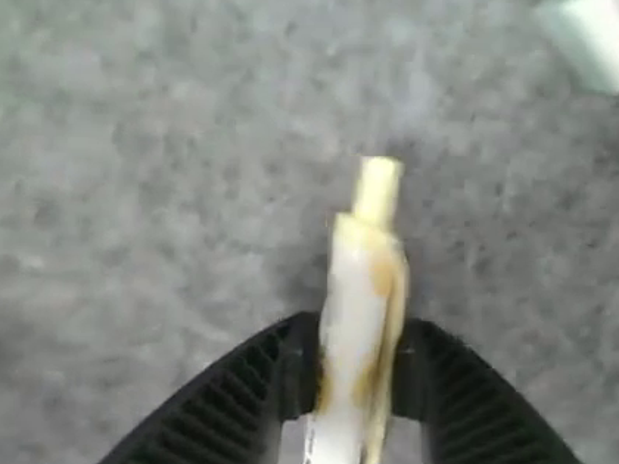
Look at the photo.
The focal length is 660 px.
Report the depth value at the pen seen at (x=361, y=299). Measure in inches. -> 4 inches
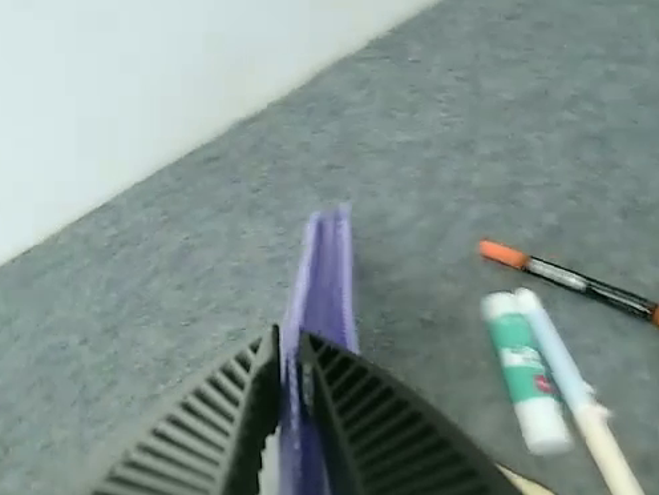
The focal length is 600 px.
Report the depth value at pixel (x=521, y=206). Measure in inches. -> 15 inches
